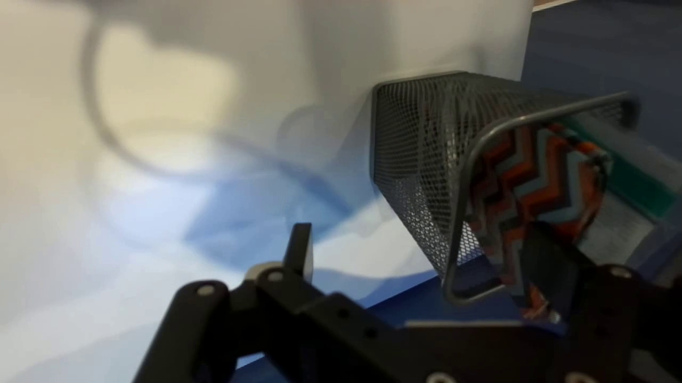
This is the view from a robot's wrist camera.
> Checking: how far is pixel [235, 89] from my camera right now?
19.7 cm
> Determine the distance from pixel [379, 133] to pixel [235, 89].
8.5 cm
> How much more distant than pixel [454, 351] is pixel [13, 110]?
7.7 cm
> Of pixel [379, 133] and pixel [65, 90], which lies nearer to the camera?
pixel [65, 90]
> What is the true 3D distance from pixel [42, 279] to pixel [49, 106]?
9.4 cm
> distance camera pixel [42, 279]
20.3 cm
> How far does the camera sit from pixel [49, 106]?
16.8 cm
